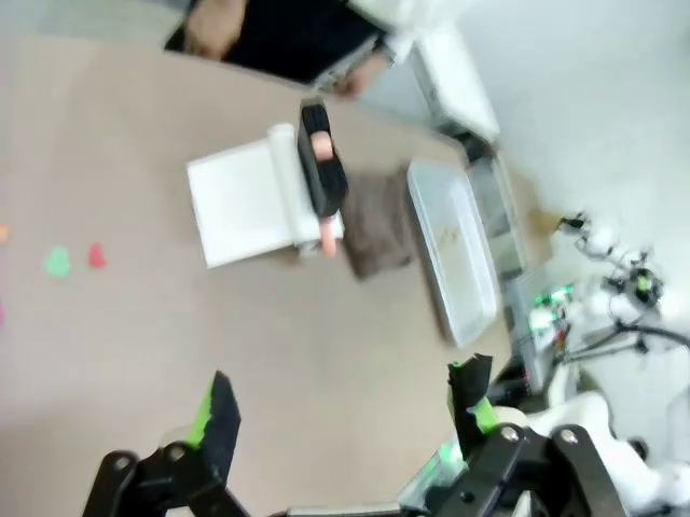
1. How far would I have to move to get from the scraps at 59,262 to the table at 163,335 in a straight line?
A: 24.1 centimetres B: 36.1 centimetres C: 16.1 centimetres D: 10.8 centimetres
D
2. From where this photo was taken, how far away is the roller at 320,178?
A: 59.1 centimetres B: 14.5 centimetres C: 29.3 centimetres D: 119.3 centimetres
C
3. Which is closer to where the photo was taken from, the spot at pixel 553,415 or the table at 163,335?
A: the table at 163,335 B: the spot at pixel 553,415
A
4. Next, the distance between the roller at 320,178 and the spot at pixel 28,323.
A: 25.1 centimetres B: 37.1 centimetres
A
5. From this vantage point, how far off is the spot at pixel 513,194?
A: 131.1 centimetres B: 204.5 centimetres
B
6. From the viewpoint of this shot, is the scraps at 59,262 under 10 centimetres away?
A: Yes B: No
B
7. Is the distance from the camera to the spot at pixel 218,344 greater than the distance to the spot at pixel 28,323?
A: No B: Yes
B
8. Of the spot at pixel 119,95 and the spot at pixel 652,106, which one is farther from the camera?
A: the spot at pixel 652,106 B: the spot at pixel 119,95
A
